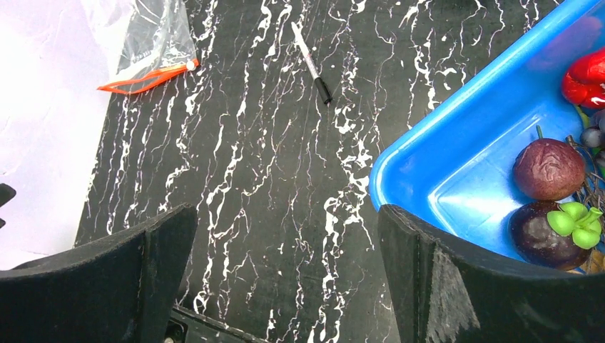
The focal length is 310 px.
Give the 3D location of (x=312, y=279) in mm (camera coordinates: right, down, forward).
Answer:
(13, 143, 422)

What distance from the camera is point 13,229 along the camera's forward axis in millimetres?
608

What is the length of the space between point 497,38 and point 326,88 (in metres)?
0.22

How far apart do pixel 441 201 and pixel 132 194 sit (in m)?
0.56

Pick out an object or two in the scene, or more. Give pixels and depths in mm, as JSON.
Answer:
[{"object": "bag", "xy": [153, 36], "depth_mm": 669}, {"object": "pen", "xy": [312, 63], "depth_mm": 476}]

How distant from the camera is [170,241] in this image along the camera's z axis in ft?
0.39

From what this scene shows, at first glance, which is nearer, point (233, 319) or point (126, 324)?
point (126, 324)

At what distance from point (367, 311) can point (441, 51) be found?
347 millimetres

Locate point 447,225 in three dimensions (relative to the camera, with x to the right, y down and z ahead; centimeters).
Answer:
(16.8, 5.9, 35.7)

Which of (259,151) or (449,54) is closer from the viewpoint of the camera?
(449,54)

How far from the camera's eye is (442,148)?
0.31m

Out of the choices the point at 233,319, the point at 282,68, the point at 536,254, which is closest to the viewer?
the point at 536,254

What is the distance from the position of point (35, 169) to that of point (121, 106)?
0.685 ft

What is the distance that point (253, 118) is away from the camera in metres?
0.51

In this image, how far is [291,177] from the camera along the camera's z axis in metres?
0.46

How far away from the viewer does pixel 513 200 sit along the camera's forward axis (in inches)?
13.19

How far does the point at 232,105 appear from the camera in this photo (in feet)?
1.77

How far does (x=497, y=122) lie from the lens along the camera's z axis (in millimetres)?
334
